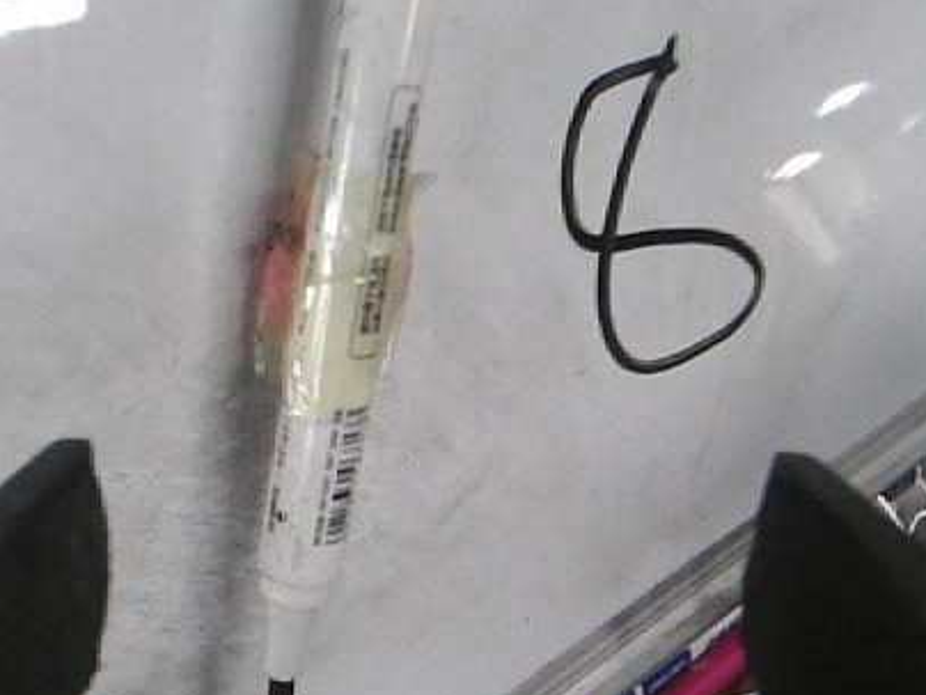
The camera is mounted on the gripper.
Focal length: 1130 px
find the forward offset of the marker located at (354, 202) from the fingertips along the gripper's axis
Approximately 7.2 cm.

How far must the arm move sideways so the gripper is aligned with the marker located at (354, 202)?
1.2 cm left, roughly.

